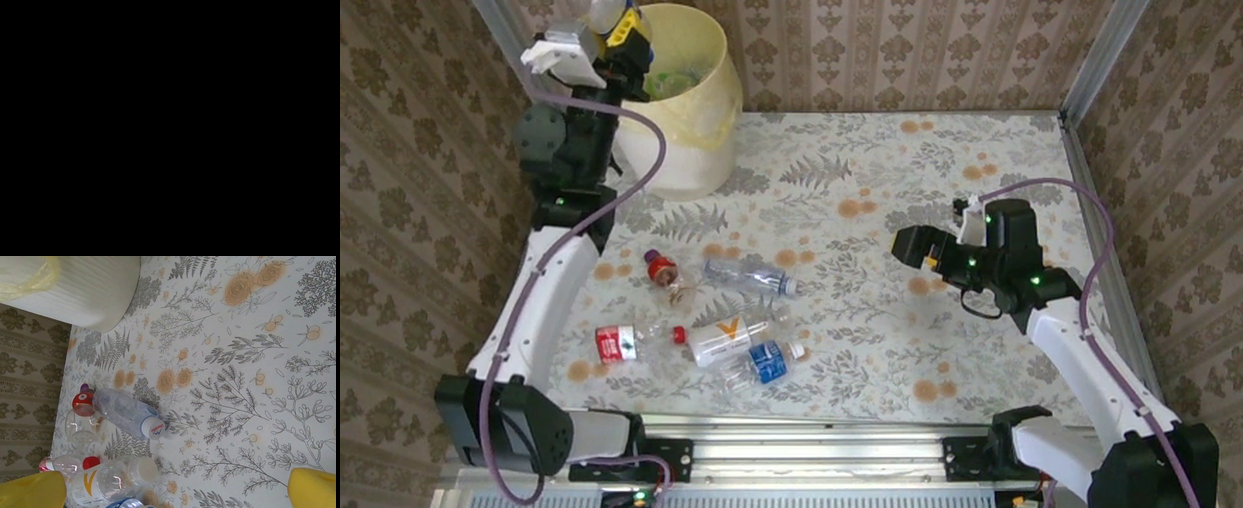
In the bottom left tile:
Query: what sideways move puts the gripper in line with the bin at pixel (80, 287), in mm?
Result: 172 mm to the left.
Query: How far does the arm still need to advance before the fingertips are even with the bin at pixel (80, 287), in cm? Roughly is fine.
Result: 39 cm.
